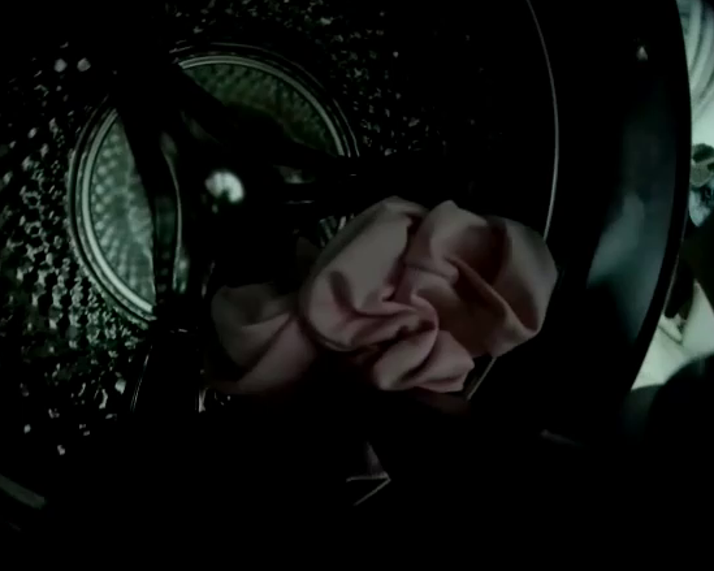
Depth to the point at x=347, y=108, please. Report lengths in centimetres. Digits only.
28
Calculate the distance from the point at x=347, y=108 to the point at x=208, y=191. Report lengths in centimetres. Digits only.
28
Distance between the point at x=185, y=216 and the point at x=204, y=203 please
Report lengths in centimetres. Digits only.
4
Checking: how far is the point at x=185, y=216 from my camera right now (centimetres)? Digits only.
26
